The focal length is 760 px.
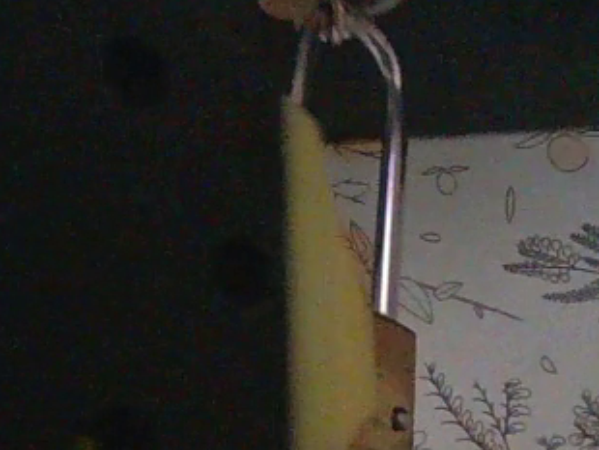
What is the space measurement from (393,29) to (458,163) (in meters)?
0.049

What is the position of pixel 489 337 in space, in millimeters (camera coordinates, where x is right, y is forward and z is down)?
(40, 156, 23)

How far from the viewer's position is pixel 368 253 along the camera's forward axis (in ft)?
0.538

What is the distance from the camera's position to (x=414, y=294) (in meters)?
0.160

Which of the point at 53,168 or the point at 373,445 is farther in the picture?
the point at 373,445

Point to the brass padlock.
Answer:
(381, 406)

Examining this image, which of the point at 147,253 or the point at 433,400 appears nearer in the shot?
the point at 147,253

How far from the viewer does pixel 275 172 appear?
0.062 meters

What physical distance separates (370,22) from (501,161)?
0.195ft

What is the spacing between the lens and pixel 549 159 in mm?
170

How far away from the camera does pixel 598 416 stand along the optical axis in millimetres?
149

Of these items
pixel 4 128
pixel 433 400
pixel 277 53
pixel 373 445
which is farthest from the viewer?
pixel 433 400

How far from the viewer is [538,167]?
16.9 cm

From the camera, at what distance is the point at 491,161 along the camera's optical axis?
17.0cm

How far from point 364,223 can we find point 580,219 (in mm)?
47

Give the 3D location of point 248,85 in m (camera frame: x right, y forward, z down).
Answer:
(-0.004, 0.059, -0.011)

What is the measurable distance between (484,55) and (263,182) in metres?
0.092

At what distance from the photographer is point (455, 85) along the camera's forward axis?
5.85 inches
